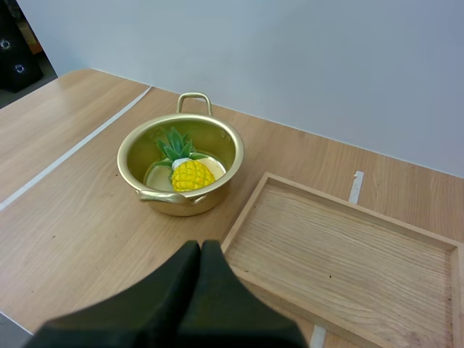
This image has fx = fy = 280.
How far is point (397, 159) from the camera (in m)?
0.47
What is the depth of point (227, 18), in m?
0.44
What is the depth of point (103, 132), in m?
0.51
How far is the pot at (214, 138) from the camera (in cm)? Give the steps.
True size ~ 15.9 cm
Opposite edges: (152, 119), (218, 203)
Size in the image = sqrt((218 - 152)**2 + (203 - 119)**2) = 107 px
Distance = focal length * true size / size in the image = 280 * 15.9 / 107 = 41.6 cm
